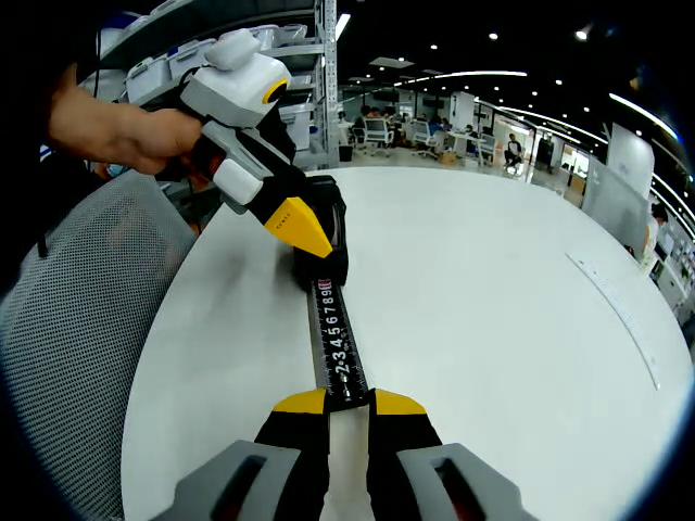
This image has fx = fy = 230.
relative depth the spot at pixel (447,162) wrt the spot at pixel (367,341) (m): 3.708
the spot at pixel (220,329) depth (m): 0.168
viewer distance to the spot at pixel (500,267) (m): 0.226
the spot at pixel (291,216) camera distance (m): 0.154
farther one between the spot at pixel (176,268) and the spot at pixel (279,379): spot at pixel (176,268)
